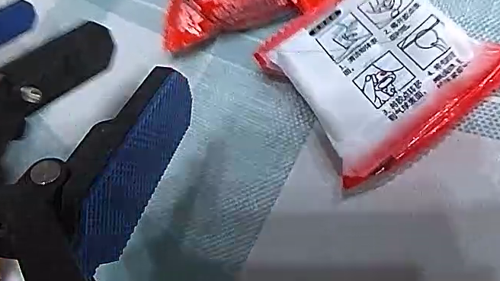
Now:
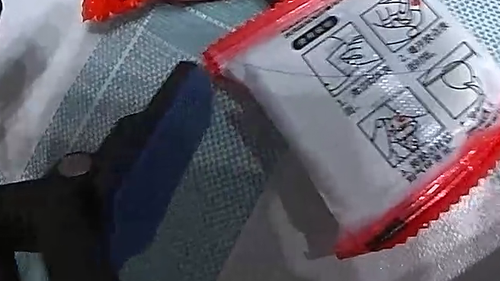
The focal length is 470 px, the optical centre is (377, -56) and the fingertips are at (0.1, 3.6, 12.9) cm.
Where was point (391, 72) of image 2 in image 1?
[377, 42]
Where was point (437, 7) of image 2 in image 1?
out of view
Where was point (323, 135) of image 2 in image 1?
[328, 94]
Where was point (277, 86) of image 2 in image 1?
[298, 62]
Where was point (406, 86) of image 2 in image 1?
[388, 50]
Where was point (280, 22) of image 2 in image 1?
[303, 23]
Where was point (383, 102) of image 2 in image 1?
[371, 63]
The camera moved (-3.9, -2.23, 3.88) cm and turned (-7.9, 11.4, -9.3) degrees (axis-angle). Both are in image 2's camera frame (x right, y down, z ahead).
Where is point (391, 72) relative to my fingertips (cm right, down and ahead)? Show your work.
Same point in image 1: (377, 42)
Lens distortion: small
Corrected for the turn = (377, 42) rotated by (7.9, -11.4, 9.3) degrees = (273, -32)
Parallax in x = 273 - 391 = -118 px
Pixels from centre = 273 - 377 = -104 px
Depth = (focal length * move right - pixels from centre * move ahead) / parallax = (470 * (-3.9) - (-104) * 3.88) / (-118) = (-1833 - (-403.52)) / (-118) = -1429.48 / (-118) = 12.1 cm
Right of the camera = (x - centre x) * depth / focal length = (391 - 377) * 12.1 / 470 = 0.4 cm
Down from the camera = (y - centre y) * depth / focal length = (72 - (-56)) * 12.1 / 470 = 3.3 cm
Offset = (right, down, depth) - fingertips = (0.4, 3.3, 12.1) - (0.1, 3.6, 12.9) = (0.3, -0.3, -0.8) cm
Between the fingers? yes
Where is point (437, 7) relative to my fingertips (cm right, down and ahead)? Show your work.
Same point in image 1: out of view, so can't triangulate
Depth by eye ~ 13.1 cm
Right of the camera = (x - centre x) * depth / focal length = (437 - 377) * 13.1 / 470 = 1.7 cm
Down from the camera = (y - centre y) * depth / focal length = (7 - (-56)) * 13.1 / 470 = 1.8 cm
Offset = (right, down, depth) - fingertips = (1.7, 1.8, 13.1) - (0.1, 3.6, 12.9) = (1.6, -1.8, 0.2) cm
Between the fingers? maybe
